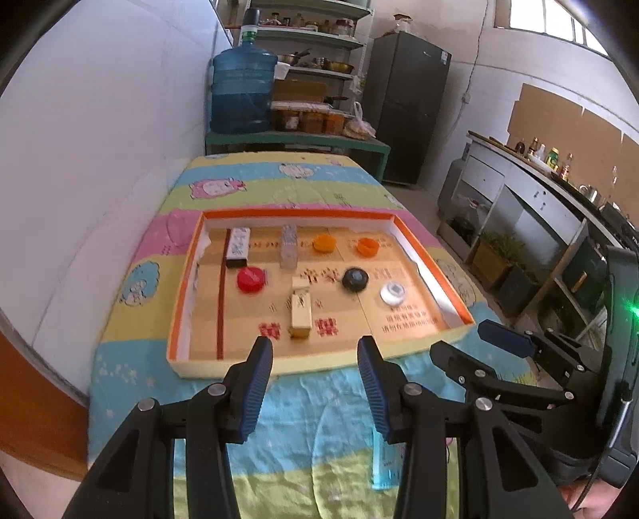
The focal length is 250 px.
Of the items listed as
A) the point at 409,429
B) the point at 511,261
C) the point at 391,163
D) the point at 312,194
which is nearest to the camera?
the point at 409,429

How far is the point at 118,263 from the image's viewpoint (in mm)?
238

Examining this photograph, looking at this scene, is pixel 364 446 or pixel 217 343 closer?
pixel 364 446

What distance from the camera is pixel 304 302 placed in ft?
0.763

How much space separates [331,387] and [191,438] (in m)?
0.158

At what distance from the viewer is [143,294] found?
0.229 meters

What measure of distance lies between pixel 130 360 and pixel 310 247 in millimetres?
257

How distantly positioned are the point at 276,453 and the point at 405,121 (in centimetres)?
225.5

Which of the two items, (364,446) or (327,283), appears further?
(327,283)

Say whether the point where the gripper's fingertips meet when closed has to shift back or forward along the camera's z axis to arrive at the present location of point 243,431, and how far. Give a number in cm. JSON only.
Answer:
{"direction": "back", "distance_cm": 6.7}

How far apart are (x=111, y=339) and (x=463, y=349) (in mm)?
387

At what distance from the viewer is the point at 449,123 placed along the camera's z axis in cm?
167.2

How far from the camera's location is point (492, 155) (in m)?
0.962

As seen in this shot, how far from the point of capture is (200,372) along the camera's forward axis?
6.60 inches

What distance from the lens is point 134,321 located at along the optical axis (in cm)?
20.2

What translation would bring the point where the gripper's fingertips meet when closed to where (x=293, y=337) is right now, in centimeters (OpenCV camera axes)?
(-2.2, 2.0, 9.5)

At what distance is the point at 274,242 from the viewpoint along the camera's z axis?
32.6cm

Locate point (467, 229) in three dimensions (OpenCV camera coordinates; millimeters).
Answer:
(965, -316, 1342)

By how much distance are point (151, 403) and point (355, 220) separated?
35.7cm

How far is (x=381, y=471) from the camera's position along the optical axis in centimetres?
13.6

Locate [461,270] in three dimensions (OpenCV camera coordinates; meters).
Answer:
(0.240, -0.014, 0.357)

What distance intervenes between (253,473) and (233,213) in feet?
1.008

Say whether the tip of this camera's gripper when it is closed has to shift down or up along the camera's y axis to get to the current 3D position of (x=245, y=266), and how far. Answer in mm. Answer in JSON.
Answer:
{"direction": "up", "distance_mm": 49}

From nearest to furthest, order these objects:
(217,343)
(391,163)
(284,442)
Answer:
(284,442) → (217,343) → (391,163)

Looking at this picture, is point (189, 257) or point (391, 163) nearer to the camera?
point (189, 257)

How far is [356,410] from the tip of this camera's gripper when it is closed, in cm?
9.5

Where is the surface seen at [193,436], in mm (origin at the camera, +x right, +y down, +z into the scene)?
(-35, 44, 52)
